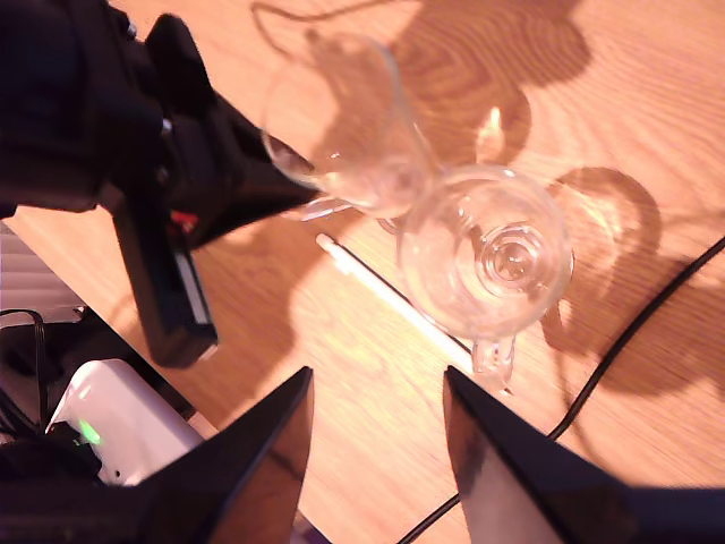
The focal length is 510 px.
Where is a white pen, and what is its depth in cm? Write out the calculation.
Pixel: (348, 263)
Endpoints: (316, 237), (471, 364)
Size in the image = √((471 - 316)² + (364 - 237)²) = 200 px
Physical size ≈ 12.4 cm
Depth = focal length · physical size / size in the image = 510 · 12.4 / 200 = 31.6 cm
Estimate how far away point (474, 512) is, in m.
0.106
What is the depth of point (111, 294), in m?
0.413
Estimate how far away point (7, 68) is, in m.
0.128
